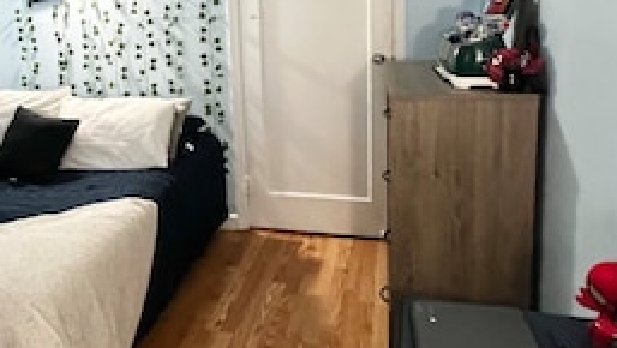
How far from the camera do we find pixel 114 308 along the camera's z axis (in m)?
2.00

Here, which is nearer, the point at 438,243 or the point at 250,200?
the point at 438,243

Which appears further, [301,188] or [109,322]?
[301,188]

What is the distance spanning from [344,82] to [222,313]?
4.39ft

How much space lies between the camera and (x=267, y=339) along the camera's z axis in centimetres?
258

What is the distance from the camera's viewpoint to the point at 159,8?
3.21 meters

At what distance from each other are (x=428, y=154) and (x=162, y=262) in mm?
1187

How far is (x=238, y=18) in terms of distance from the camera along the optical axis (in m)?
3.18

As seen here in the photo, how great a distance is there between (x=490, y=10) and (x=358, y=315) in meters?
1.37

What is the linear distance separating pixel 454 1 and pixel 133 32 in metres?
1.73

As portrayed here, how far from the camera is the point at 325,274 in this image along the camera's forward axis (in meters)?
3.11

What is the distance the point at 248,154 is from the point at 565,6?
197cm

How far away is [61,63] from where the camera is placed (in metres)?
3.41

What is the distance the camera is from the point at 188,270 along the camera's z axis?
301cm

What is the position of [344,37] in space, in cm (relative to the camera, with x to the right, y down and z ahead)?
(17, -73, 316)

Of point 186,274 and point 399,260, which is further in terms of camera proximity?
point 186,274

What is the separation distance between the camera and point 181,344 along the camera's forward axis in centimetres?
251

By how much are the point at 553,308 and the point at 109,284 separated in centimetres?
138

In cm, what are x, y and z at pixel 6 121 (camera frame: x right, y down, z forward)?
(-164, -28, 298)

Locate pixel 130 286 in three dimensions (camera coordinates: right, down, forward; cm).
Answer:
(-65, 40, 213)

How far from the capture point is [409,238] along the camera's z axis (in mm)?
2064
